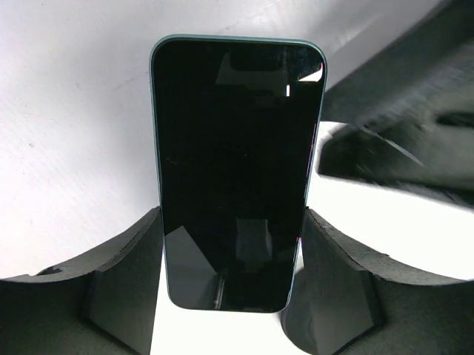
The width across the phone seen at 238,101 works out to 6.8 centimetres.
